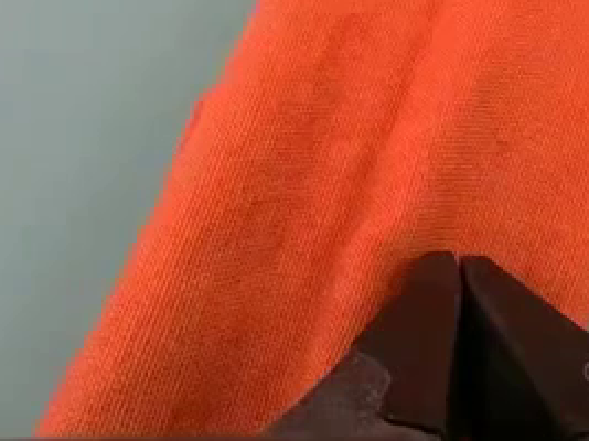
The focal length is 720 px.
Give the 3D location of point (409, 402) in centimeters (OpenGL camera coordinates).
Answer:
(1.0, -1.6, -6.4)

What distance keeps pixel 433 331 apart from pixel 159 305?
0.148ft

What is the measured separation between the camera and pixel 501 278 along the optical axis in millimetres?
95

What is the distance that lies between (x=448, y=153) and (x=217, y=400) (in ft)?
0.17

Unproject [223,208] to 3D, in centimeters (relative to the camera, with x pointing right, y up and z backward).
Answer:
(-1.0, 0.2, -11.2)

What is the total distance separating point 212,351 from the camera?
0.11 meters

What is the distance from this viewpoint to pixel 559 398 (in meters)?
0.06

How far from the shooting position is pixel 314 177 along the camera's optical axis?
0.12 metres

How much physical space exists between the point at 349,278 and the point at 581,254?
39 millimetres

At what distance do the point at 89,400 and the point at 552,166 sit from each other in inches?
3.13

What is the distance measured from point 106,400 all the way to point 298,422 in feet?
0.17

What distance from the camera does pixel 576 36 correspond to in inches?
4.78

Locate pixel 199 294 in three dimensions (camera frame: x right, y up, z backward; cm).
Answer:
(-1.3, -1.1, -10.9)

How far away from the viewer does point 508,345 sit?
7.6 cm

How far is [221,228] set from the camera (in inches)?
4.38

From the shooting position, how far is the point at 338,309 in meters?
0.11

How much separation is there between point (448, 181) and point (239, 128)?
1.35 inches

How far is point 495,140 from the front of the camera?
0.11m
